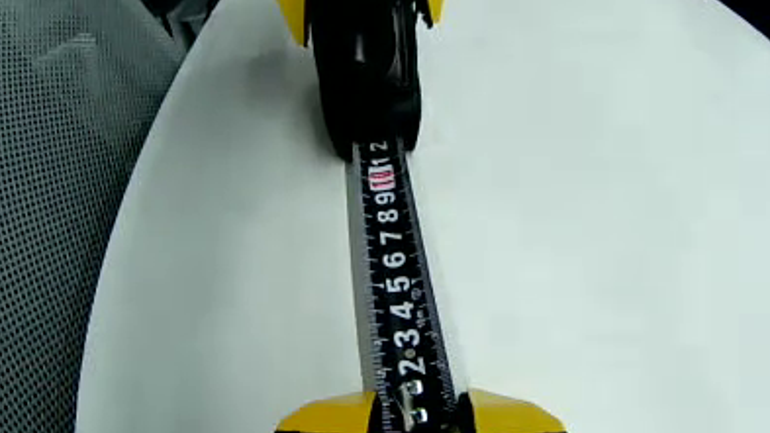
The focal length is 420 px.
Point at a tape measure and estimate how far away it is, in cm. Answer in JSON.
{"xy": [404, 326], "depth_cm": 12.9}
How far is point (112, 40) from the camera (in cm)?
21.4
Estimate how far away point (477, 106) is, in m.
0.22
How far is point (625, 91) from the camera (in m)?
0.23
